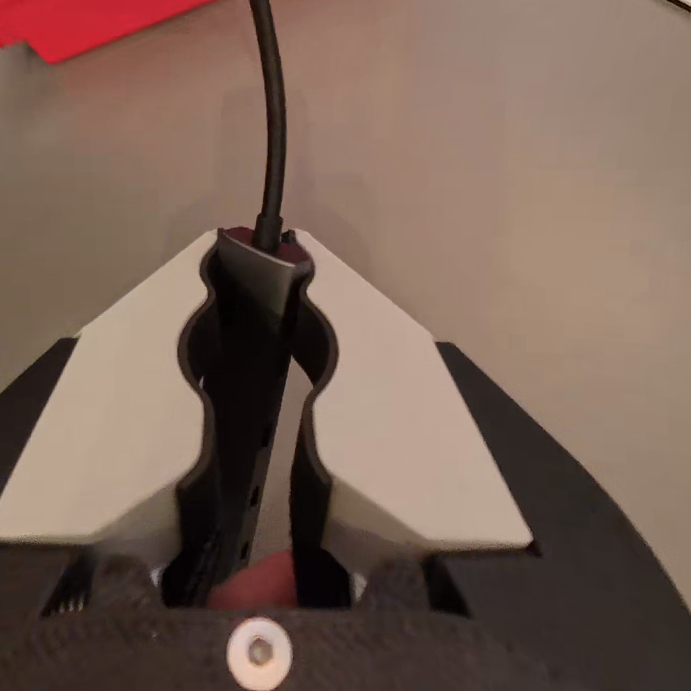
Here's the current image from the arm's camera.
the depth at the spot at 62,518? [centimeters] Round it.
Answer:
Roughly 6 centimeters.
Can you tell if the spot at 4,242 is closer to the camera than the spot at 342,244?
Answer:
No.
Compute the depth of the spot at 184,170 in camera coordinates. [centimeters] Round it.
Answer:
28 centimeters or so.
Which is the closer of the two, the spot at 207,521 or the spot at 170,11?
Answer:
Going with the spot at 207,521.
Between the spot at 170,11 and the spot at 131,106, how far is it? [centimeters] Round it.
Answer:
I get 8 centimeters.
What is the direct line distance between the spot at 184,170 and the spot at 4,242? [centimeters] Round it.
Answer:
Around 12 centimeters, point to point.
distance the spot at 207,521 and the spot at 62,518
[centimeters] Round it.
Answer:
Just about 2 centimeters.
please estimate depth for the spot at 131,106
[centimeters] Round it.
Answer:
31 centimeters.
